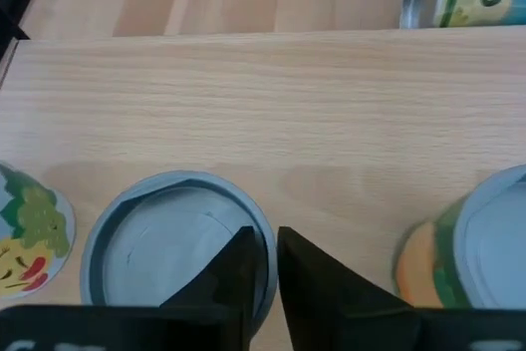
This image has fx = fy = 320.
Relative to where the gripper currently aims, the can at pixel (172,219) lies 1.2 in to the left and 0.2 in up.
